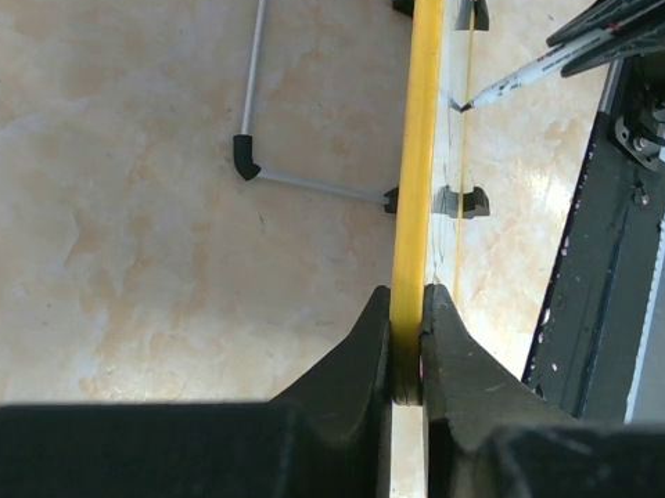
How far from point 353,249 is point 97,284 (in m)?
0.15

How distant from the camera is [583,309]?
1.569 ft

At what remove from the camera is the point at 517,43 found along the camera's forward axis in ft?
1.56

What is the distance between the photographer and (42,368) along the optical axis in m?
0.29

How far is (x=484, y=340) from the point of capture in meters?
0.42

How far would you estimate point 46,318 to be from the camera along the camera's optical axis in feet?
0.97

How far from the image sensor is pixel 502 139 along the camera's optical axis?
0.46 m

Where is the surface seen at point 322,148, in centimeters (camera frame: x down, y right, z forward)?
(-6.3, -0.5, 37.6)

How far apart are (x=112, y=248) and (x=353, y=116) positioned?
0.551 feet

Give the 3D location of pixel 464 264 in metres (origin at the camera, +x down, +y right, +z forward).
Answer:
(0.011, 0.096, 0.422)

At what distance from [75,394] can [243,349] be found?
0.08m

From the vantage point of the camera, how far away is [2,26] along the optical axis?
29.9 cm

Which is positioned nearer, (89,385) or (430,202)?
(430,202)

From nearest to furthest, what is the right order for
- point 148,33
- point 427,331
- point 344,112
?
point 427,331 < point 148,33 < point 344,112

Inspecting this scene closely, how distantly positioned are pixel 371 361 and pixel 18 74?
275 millimetres

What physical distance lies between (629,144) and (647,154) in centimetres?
2.8

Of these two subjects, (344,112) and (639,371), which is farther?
(639,371)

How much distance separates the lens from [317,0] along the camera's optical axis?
0.39 m

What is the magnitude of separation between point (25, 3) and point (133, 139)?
0.08 meters

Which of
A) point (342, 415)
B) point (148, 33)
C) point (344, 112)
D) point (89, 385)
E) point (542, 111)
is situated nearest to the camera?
point (342, 415)

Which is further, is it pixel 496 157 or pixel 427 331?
pixel 496 157

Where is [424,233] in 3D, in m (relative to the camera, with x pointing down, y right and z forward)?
(-0.003, 0.018, 0.117)

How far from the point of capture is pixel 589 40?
26.3cm
